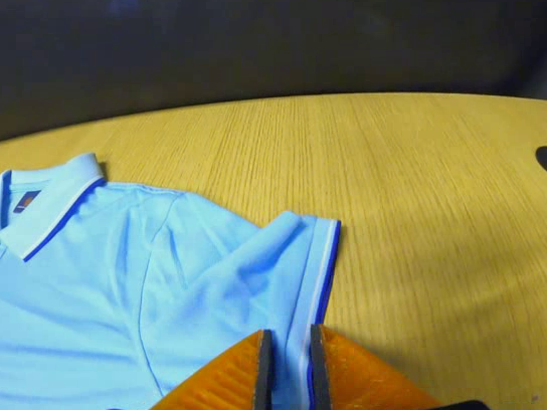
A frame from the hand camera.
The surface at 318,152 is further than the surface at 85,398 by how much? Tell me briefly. The gap is 15.0 cm.
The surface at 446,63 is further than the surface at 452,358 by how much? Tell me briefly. The gap is 19.6 cm.
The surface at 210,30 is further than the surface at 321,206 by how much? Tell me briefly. The gap is 6.6 cm.
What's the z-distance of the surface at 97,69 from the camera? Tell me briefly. The depth is 31.0 cm.
